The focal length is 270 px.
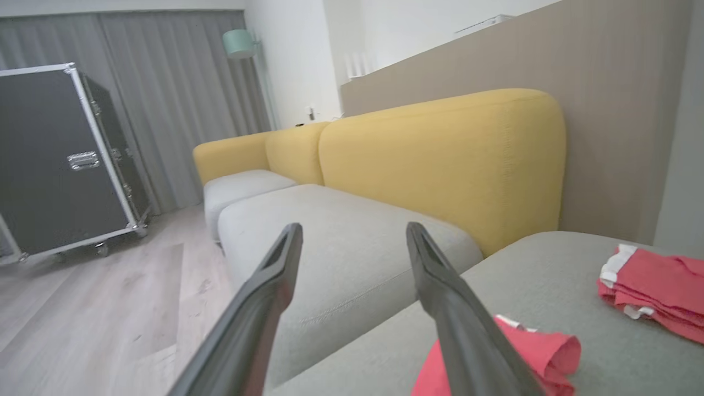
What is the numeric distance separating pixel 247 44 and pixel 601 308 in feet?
10.53

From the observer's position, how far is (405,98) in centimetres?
129.4

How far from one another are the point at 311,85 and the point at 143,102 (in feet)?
6.34

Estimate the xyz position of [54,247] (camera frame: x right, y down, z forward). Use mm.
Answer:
(-2024, 250, 1717)

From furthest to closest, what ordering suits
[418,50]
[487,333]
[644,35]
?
1. [418,50]
2. [644,35]
3. [487,333]

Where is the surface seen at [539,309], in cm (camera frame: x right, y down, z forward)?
(25.4, 13.5, 36.1)

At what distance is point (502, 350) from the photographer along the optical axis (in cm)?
6.1

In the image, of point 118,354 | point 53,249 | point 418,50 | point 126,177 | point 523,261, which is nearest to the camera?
point 523,261

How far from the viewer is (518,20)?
2.565 feet

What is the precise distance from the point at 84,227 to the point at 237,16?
8.762 ft

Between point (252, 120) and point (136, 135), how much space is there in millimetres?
1200

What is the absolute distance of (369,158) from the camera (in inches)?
44.09

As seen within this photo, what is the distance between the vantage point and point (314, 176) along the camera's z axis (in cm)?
164.8

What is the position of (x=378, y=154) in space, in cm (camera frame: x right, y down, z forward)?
(10.0, -22.2, 105.5)

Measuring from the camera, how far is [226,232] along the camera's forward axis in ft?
3.42

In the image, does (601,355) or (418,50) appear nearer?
(601,355)

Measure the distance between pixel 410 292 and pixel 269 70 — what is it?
2.96m

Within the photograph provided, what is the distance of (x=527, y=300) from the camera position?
383 millimetres

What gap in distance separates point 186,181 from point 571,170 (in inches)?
132.58

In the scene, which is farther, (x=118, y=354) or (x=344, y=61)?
(x=344, y=61)

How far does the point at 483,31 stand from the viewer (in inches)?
34.80

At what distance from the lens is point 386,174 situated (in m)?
1.04
